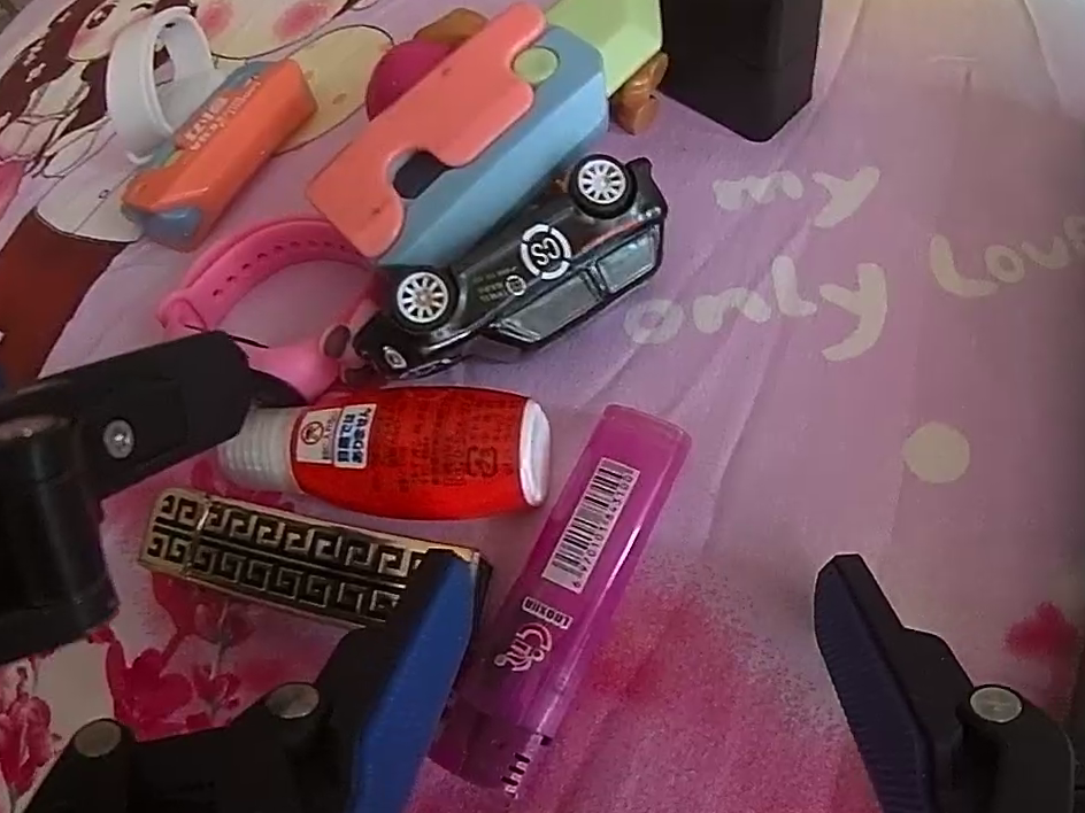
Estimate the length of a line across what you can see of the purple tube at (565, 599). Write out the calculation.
Real span ≈ 1.8 cm
Edges: (520, 576), (608, 622)
Span in the image = √((608 - 520)² + (622 - 576)²) = 99 px
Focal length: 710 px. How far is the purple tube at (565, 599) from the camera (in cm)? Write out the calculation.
Distance from the camera = focal length × real span / span in the image = 710 × 1.8 / 99 = 12.9 cm
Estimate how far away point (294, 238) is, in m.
0.169
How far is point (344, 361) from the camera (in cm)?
15.2
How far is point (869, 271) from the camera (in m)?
0.162
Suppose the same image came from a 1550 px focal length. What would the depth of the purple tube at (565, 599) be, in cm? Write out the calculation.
Distance from the camera = focal length × real span / span in the image = 1550 × 1.8 / 99 = 28.2 cm
